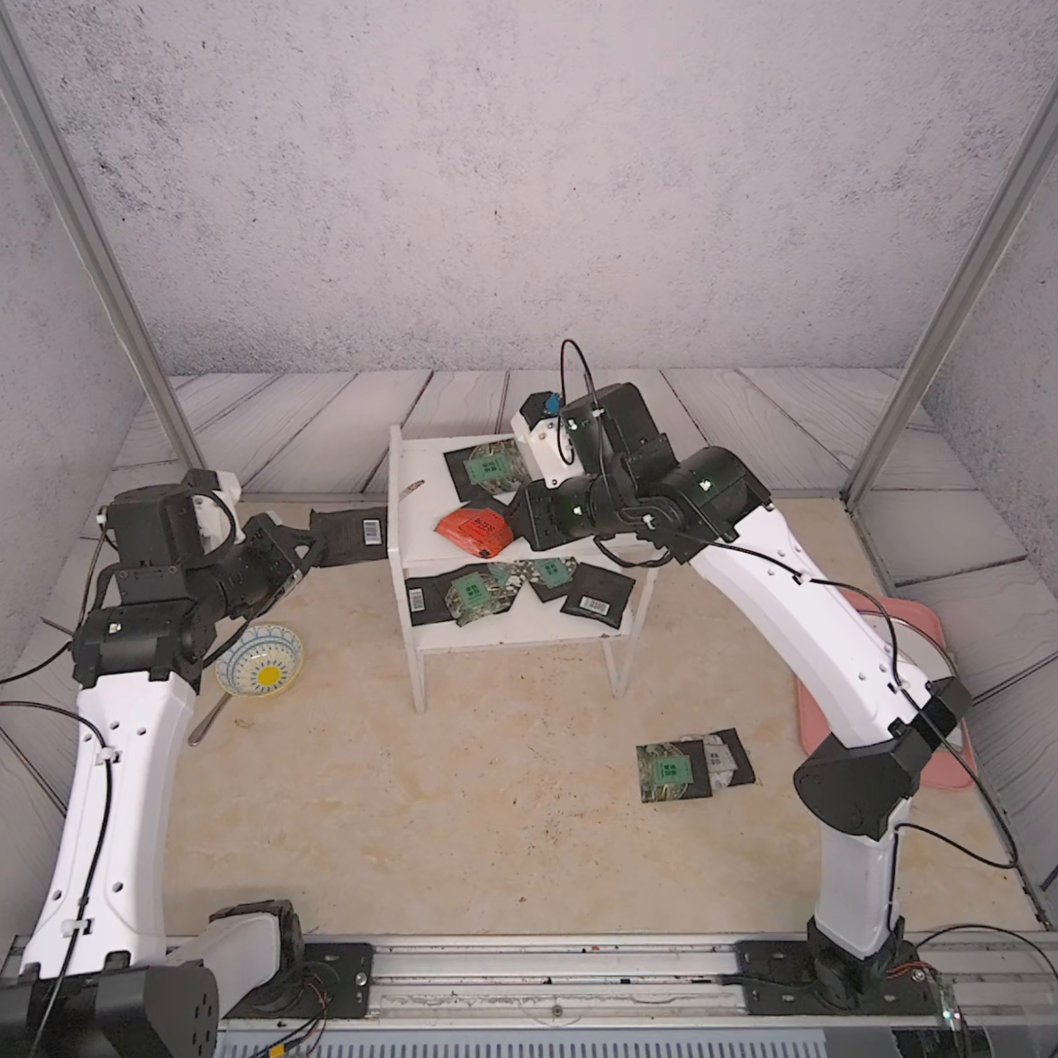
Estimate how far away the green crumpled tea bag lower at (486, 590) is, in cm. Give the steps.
Edges: (446, 606), (525, 575)
Real size ≈ 11.4 cm
Size in the image = √((525 - 446)² + (606 - 575)²) = 85 px
Focal length ≈ 680 px
Depth = focal length × real size / size in the image = 680 × 11.4 / 85 = 91.2 cm
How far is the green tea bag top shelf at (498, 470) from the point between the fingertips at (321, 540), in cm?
21.8
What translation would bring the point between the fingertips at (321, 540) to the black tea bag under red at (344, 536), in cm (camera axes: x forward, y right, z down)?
0.2, 2.5, -0.5
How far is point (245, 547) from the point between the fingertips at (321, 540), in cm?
10.9
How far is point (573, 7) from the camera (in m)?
0.74
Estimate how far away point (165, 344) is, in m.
1.04
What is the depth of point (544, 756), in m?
0.92
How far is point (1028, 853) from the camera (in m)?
0.88
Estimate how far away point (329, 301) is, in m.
1.00
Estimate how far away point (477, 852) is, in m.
0.84
